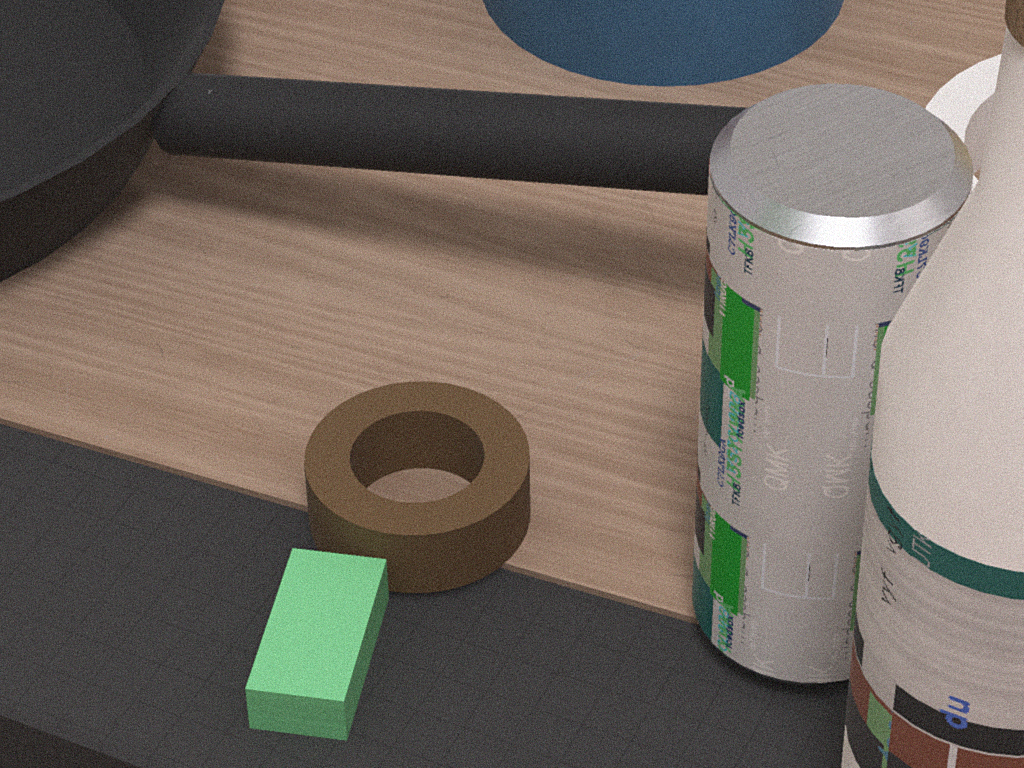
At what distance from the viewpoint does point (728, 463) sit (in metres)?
0.611

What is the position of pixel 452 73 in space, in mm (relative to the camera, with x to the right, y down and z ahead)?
(-17, -90, 827)

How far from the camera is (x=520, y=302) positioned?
2.459ft

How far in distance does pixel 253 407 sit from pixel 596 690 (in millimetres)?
127

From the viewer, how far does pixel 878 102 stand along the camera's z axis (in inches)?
23.10

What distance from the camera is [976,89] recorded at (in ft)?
2.549

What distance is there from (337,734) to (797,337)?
144mm

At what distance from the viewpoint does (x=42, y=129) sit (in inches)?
31.60

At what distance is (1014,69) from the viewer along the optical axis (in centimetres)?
47.1

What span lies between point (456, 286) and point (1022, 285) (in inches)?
11.23

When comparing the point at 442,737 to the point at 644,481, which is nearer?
the point at 442,737

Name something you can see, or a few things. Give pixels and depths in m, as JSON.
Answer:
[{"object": "can", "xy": [804, 357], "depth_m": 0.578}]

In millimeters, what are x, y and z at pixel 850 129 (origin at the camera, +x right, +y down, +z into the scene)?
(69, -52, 580)

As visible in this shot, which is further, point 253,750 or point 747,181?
point 253,750

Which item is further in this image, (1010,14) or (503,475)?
(503,475)

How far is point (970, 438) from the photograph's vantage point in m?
0.502

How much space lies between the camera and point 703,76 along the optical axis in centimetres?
82.0

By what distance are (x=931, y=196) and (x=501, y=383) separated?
18.7 centimetres
